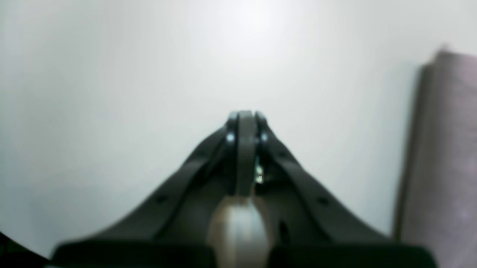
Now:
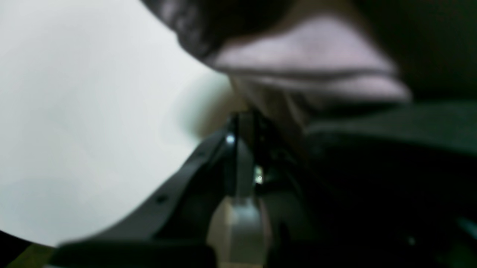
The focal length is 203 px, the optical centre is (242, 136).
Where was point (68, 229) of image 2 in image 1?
out of view
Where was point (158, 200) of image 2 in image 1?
on the gripper
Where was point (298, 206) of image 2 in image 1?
on the gripper
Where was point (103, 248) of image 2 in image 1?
on the gripper
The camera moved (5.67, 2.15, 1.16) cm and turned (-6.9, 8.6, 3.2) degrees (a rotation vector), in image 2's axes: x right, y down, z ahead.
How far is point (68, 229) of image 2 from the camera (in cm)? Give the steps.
Match in image 1: out of view, so can't triangulate
Depth by eye ≈ 12.4 cm
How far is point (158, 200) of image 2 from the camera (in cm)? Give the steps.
Match in image 1: it moves with the camera, so can't triangulate
Depth by eye ≈ 6.2 cm
